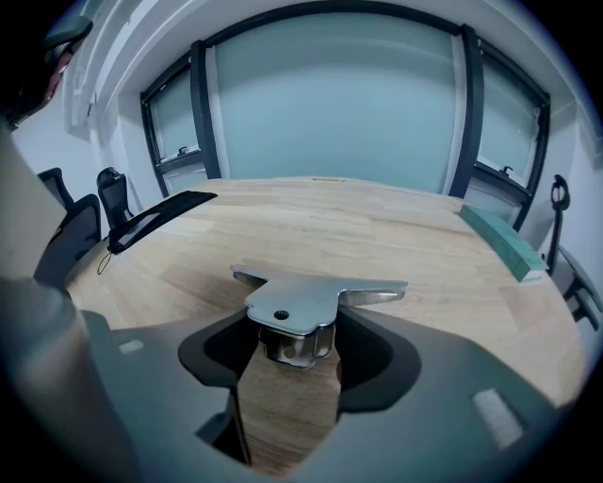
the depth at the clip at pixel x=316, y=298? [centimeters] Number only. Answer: 9.9
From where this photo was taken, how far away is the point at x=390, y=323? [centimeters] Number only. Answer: 6.8
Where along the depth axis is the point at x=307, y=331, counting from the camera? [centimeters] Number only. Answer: 7.6
